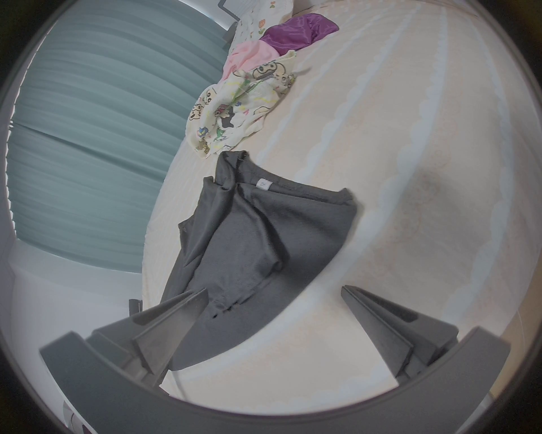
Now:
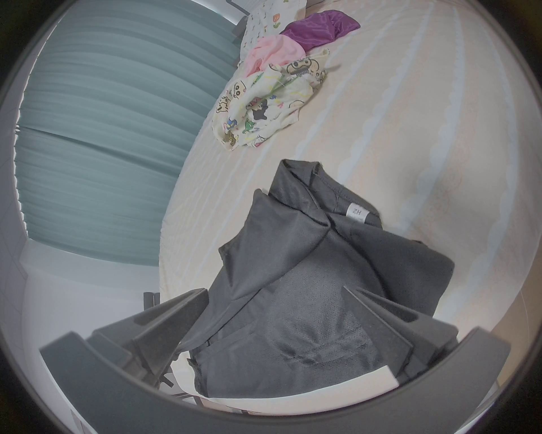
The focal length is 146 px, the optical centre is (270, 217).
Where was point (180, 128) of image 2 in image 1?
[168, 133]
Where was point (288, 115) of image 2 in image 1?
[253, 122]
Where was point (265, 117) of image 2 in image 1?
[232, 125]
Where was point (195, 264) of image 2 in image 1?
[169, 274]
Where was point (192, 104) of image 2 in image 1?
[180, 110]
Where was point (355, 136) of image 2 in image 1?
[313, 142]
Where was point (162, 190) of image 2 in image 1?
[148, 195]
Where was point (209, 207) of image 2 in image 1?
[182, 216]
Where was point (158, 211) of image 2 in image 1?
[143, 216]
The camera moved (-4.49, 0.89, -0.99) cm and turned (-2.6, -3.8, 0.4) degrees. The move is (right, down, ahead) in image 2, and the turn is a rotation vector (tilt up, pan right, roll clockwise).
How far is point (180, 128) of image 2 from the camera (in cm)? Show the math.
Same point in image 1: (168, 133)
Lens distortion: too large to triangulate
Depth by eye: about 113.2 cm
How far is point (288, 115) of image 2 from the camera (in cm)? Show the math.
Same point in image 1: (253, 122)
Lens distortion: too large to triangulate
Depth by eye: about 21.3 cm
